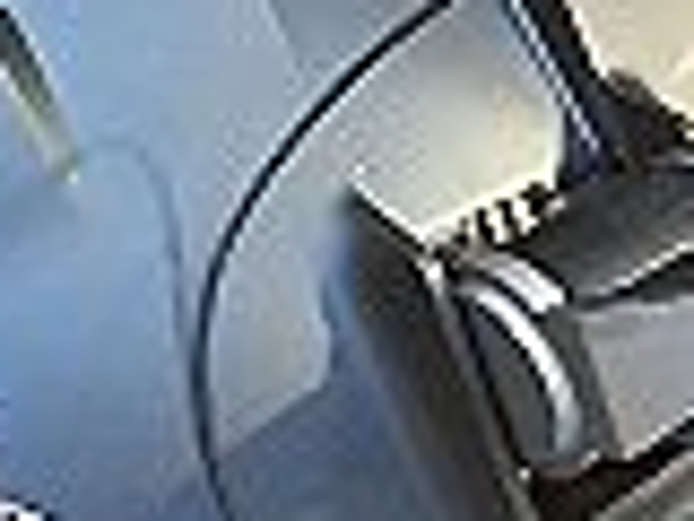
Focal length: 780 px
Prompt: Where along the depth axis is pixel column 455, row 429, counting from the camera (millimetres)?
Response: 402 mm.

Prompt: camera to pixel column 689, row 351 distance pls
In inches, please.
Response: 12.2 in.

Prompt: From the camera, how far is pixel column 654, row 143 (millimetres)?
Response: 488 mm.

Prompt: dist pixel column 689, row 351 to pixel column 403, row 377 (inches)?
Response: 5.9 in.

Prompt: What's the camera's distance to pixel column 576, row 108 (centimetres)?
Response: 51.8 cm.

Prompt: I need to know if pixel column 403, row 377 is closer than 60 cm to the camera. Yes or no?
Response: Yes.

